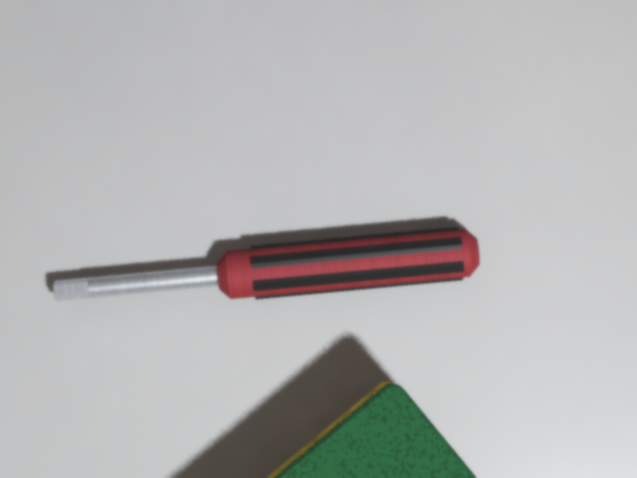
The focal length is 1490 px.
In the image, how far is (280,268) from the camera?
419 millimetres

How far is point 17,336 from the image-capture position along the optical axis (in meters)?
0.43

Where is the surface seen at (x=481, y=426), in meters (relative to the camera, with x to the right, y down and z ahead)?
(0.047, 0.054, 0.430)

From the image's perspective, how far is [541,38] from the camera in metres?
0.44

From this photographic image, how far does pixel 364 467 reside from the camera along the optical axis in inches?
15.39

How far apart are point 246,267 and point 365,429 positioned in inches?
2.36

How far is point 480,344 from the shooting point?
0.43m

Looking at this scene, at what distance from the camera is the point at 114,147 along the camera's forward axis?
436 millimetres

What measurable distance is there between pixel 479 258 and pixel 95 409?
119 millimetres

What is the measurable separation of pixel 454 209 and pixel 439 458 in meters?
0.08

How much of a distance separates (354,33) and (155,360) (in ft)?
0.37

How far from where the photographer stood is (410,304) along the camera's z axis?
432mm

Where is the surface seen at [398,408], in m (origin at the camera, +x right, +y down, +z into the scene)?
(0.021, 0.045, 0.392)

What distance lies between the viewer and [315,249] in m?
0.42

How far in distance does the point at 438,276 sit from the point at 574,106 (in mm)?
66

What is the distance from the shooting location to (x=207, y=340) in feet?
1.42

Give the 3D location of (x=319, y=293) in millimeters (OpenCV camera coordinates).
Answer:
(0, 15, 425)
